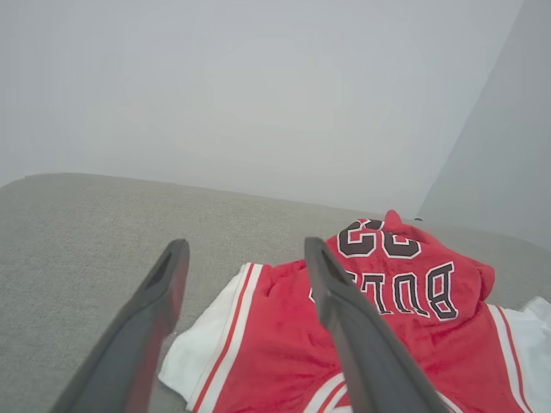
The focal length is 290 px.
How far from point (436, 335) is point (378, 332)? Report lengths in inches.
10.4 inches

Point to the garment, then give the depth in inches.
(406, 312), 11.5 inches

Which has the larger distance to the camera, point (220, 308) or point (362, 93)?
point (362, 93)

